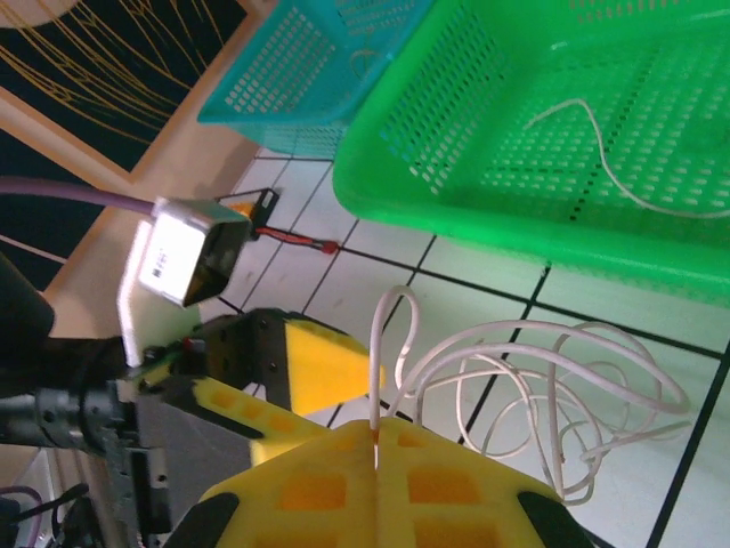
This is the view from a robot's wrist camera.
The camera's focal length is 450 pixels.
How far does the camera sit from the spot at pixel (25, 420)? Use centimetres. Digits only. 20.8
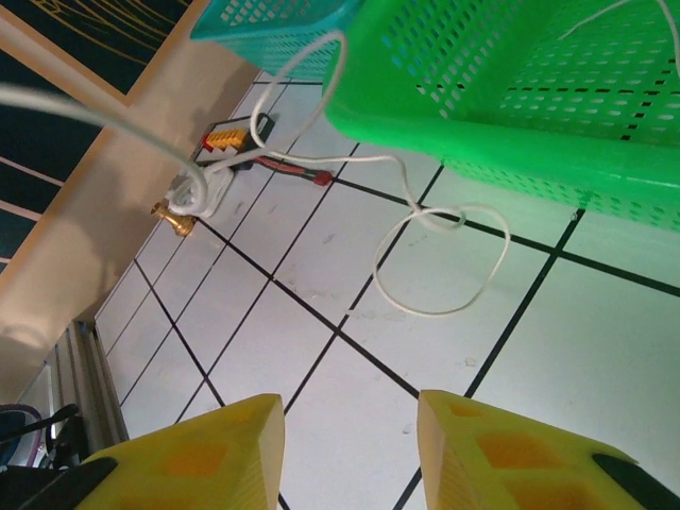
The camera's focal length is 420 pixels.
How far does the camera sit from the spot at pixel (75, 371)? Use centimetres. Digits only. 53.4
